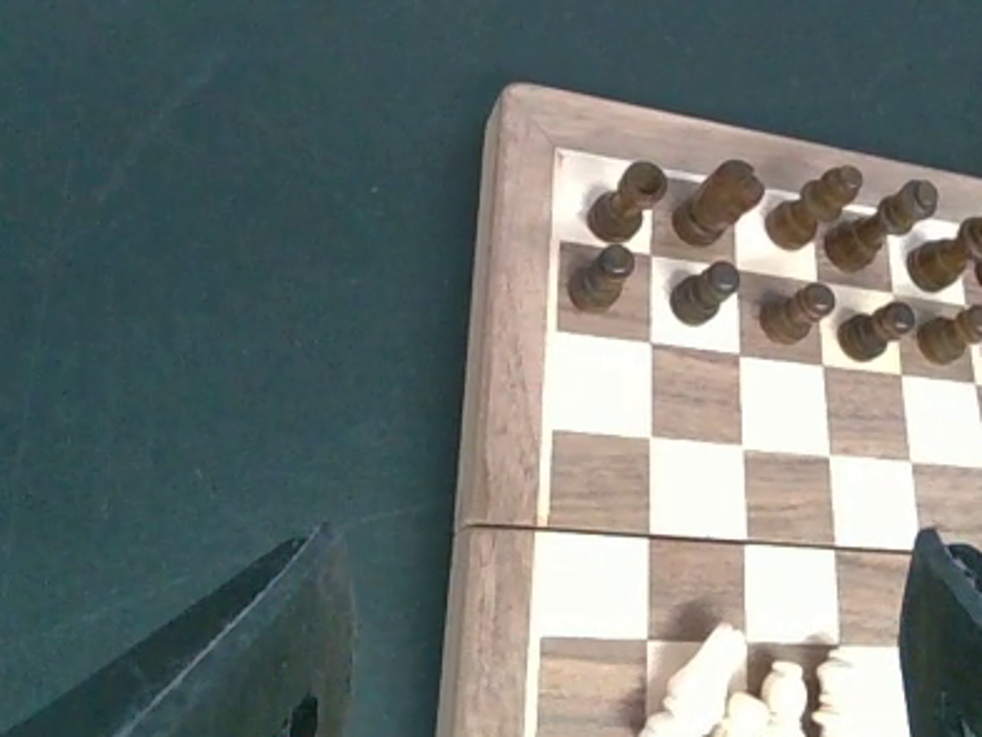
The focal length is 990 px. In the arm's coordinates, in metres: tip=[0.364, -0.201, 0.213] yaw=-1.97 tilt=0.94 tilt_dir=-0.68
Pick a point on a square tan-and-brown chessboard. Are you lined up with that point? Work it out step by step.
Square tan-and-brown chessboard: at (668, 480)
Spot straight below the gripper: (374, 670)
Error right in the image: about 0.077 m
Error up in the image: about 0.054 m
Image right, in the arm's axes = (cos(yaw), sin(yaw)) = (cos(-1.97), sin(-1.97)) = (-0.389, -0.921)
Image up, in the arm's axes = (-sin(yaw), cos(yaw)) = (0.921, -0.389)
Move = error right * image right + error up * image up = 0.077 * (-0.389, -0.921) + 0.054 * (0.921, -0.389) = (0.020, -0.092) m
New position = tip + move = (0.364, -0.201) + (0.020, -0.092) = (0.384, -0.293) m
Distance to move = sqrt(0.020^2 + (-0.092)^2) = 0.094 m
Lined up (within 0.02 m)? 0.094 >= 0.02, so no
